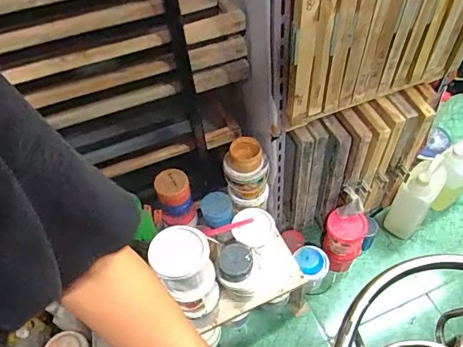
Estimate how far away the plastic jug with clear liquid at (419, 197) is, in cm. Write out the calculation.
Endpoints: (440, 154), (392, 235)
True size ≈ 34.7 cm
Size in pixels = √((440 - 392)² + (235 - 154)²) = 94 px
Focal length ≈ 420 px
Depth = focal length · true size / size in pixels = 420 · 34.7 / 94 = 155.0 cm
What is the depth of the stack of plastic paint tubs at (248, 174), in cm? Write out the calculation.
Endpoints: (242, 136), (250, 207)
True size ≈ 21.6 cm
Size in pixels = √((250 - 242)² + (207 - 136)²) = 71 px
Depth = focal length · true size / size in pixels = 420 · 21.6 / 71 = 127.8 cm
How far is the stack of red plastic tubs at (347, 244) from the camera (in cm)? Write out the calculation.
Endpoints: (351, 213), (338, 272)
True size ≈ 21.2 cm
Size in pixels = √((351 - 338)² + (272 - 213)²) = 60 px
Depth = focal length · true size / size in pixels = 420 · 21.2 / 60 = 148.4 cm
